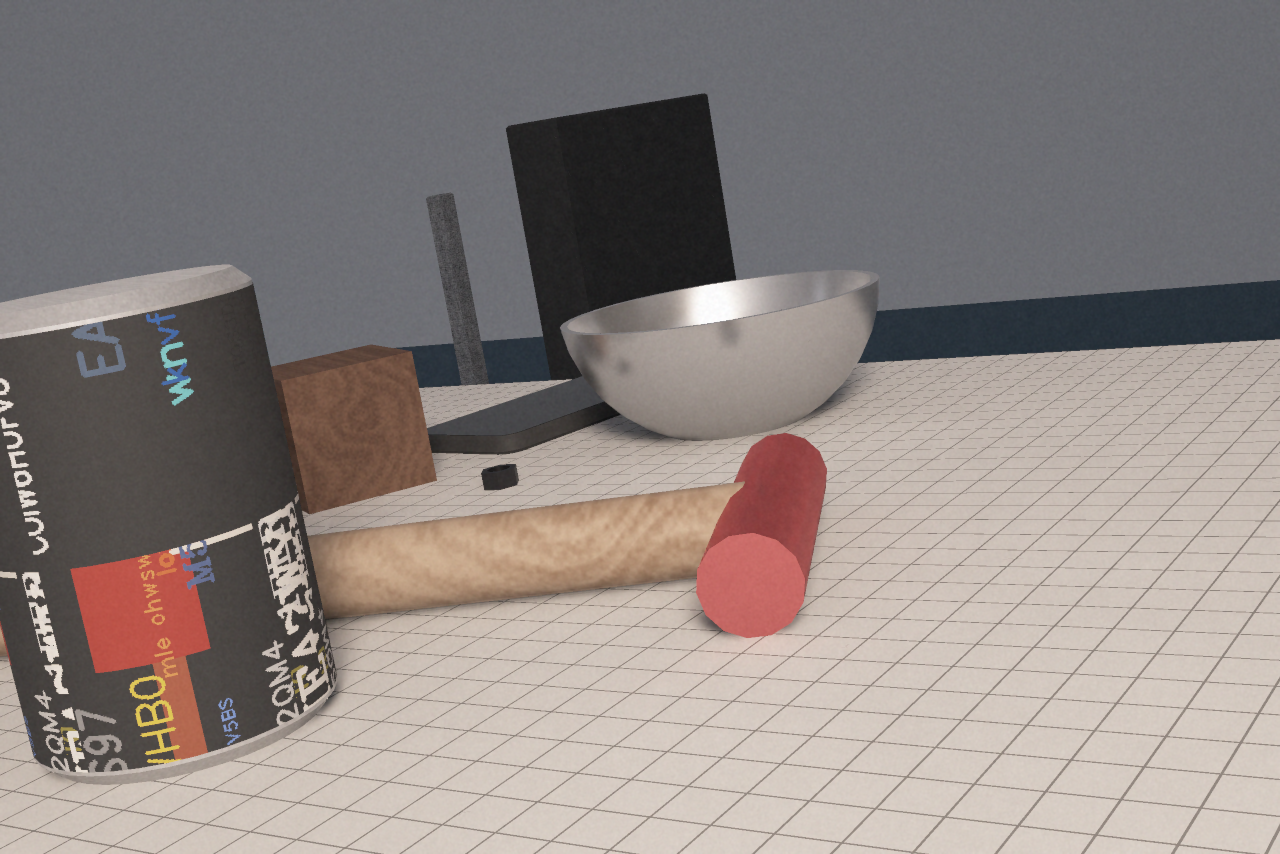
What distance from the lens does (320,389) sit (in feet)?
2.03

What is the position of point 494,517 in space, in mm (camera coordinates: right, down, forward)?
(-41, 26, 454)

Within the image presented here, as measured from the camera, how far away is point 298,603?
382 millimetres

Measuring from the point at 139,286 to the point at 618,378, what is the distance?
0.27 meters

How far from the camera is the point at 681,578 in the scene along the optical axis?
447 mm

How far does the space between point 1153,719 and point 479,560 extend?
0.20 metres

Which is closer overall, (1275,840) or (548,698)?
(1275,840)

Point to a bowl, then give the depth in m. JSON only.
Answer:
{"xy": [727, 356], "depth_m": 0.588}

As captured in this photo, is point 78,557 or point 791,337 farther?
point 791,337

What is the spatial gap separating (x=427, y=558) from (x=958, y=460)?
0.613 ft

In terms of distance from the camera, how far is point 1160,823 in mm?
269

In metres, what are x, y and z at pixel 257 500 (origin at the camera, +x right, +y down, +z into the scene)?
(-0.088, 0.017, 0.371)

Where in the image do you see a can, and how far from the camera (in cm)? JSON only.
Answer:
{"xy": [152, 530], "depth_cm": 35.4}

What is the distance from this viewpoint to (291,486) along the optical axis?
0.39m

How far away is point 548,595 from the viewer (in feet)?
1.51

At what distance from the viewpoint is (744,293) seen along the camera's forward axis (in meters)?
0.70

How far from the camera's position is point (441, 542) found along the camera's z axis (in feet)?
1.48

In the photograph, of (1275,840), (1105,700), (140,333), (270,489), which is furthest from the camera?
(270,489)

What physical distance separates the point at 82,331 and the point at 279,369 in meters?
0.30
